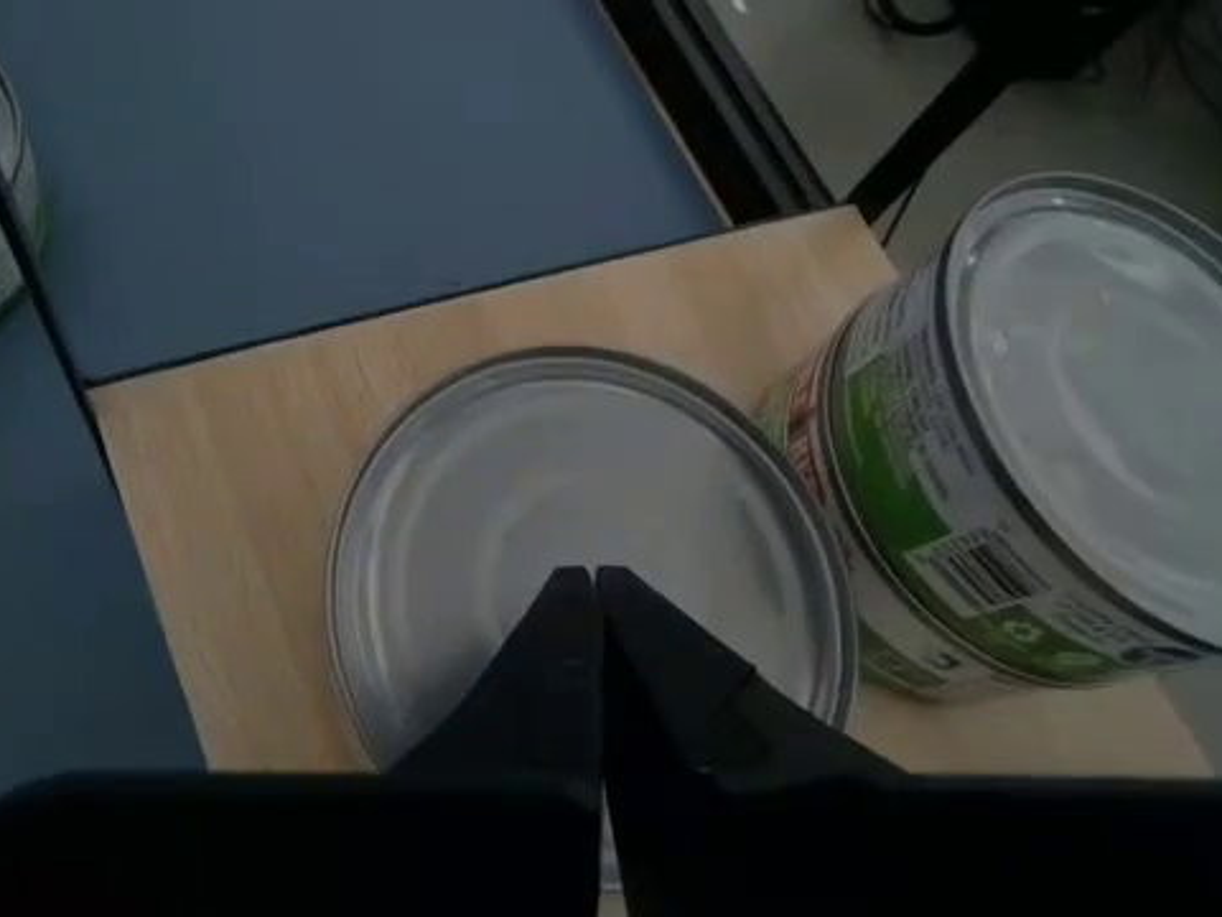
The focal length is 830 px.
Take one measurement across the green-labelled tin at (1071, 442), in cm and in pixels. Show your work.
True span ≈ 8.8 cm
Edge pixels: (1071, 177), (1071, 683)
Span in pixels = 683 - 177 = 506 px
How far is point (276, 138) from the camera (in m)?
0.238
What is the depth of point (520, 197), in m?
0.253
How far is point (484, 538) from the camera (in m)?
0.128
